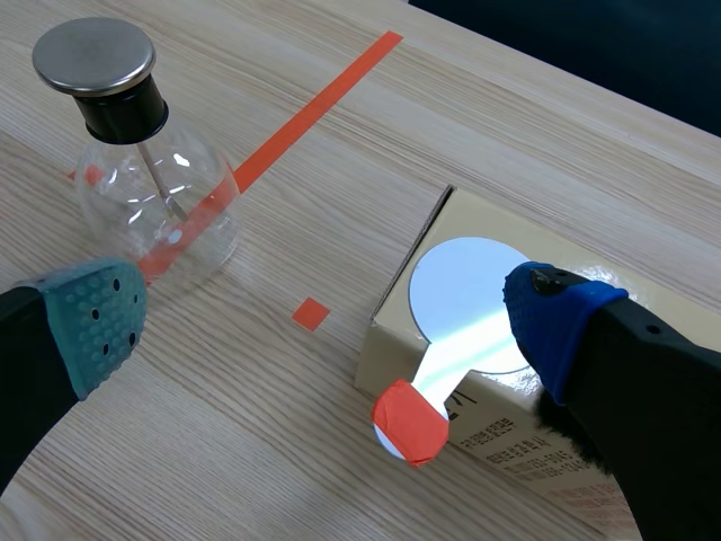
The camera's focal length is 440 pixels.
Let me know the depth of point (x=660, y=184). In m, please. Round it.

0.39 m

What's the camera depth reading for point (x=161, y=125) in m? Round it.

0.23 m

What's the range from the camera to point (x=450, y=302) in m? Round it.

0.20 m

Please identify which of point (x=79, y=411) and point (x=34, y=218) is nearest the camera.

Point (x=79, y=411)

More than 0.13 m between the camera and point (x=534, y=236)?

Yes

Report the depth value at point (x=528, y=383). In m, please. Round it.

0.18 m

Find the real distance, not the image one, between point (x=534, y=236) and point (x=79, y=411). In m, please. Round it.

0.28 m

